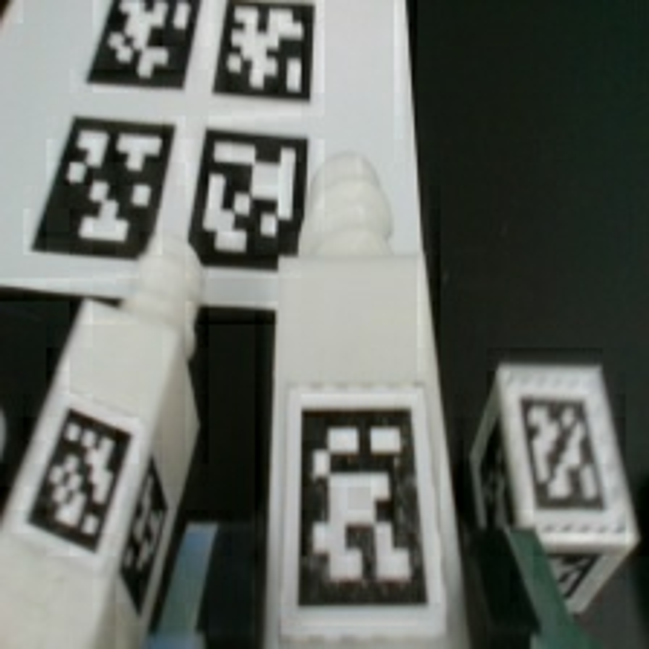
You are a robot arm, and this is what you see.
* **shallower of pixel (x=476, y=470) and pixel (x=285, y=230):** pixel (x=476, y=470)
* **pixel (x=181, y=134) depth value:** 21.3 cm
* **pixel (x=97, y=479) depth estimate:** 12.0 cm
